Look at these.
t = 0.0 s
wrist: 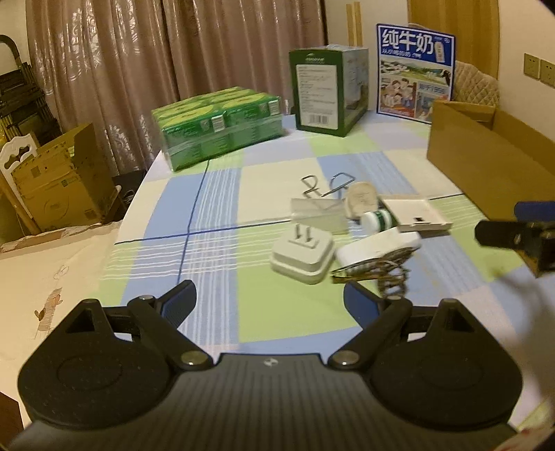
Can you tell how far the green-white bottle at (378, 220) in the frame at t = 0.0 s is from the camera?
approx. 30.3 cm
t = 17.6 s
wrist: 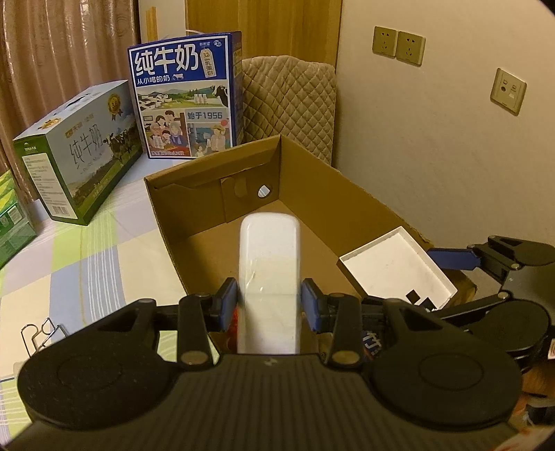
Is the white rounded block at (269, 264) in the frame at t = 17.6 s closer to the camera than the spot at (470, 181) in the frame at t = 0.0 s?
yep
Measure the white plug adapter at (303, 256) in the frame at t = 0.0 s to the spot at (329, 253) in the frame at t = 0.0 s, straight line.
approx. 3.5 cm
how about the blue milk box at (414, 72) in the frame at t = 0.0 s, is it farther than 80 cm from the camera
nope
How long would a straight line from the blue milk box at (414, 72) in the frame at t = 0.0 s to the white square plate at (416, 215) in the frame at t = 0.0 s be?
approx. 49.6 cm
